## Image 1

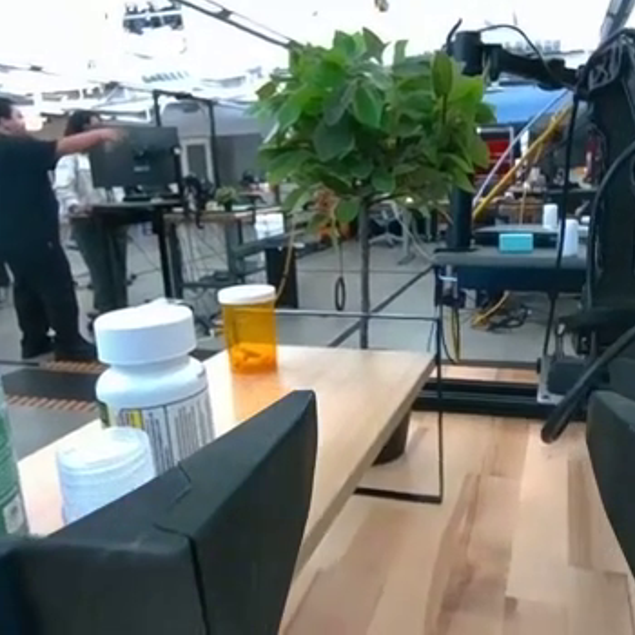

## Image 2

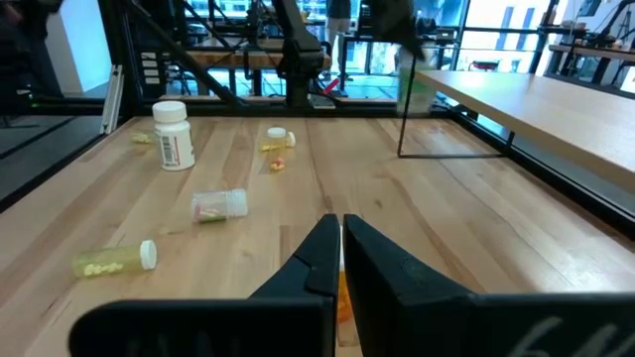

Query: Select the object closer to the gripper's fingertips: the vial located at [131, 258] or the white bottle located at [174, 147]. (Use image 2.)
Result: the vial
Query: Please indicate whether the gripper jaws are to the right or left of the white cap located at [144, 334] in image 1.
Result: right
